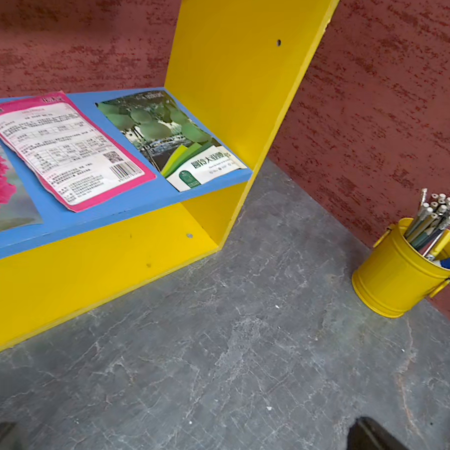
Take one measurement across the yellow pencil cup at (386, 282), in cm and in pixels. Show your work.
Real size ≈ 10.9 cm
Opposite edges: (363, 302), (420, 255)
Apparent size = √((420 − 363)² + (302 − 255)²) = 74 px
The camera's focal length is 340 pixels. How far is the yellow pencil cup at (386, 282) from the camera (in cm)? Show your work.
Distance = focal length × real size ÷ apparent size = 340 × 10.9 ÷ 74 = 50.1 cm
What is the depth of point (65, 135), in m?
0.359
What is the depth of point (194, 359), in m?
0.395
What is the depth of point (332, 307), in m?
0.508
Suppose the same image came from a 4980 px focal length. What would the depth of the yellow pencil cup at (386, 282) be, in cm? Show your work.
Distance = focal length × real size ÷ apparent size = 4980 × 10.9 ÷ 74 = 733.5 cm
